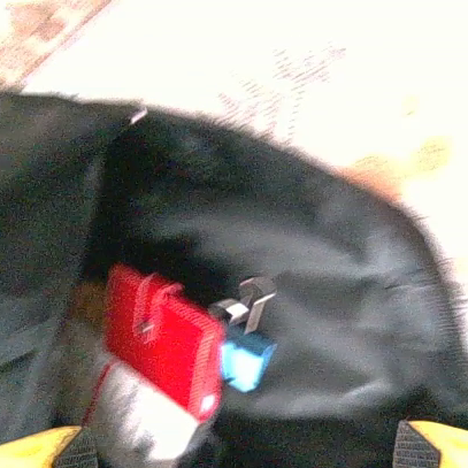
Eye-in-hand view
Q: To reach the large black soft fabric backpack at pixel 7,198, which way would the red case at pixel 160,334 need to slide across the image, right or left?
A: left
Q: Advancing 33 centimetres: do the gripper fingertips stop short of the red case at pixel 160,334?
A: no
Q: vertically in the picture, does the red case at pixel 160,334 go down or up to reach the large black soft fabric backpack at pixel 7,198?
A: up
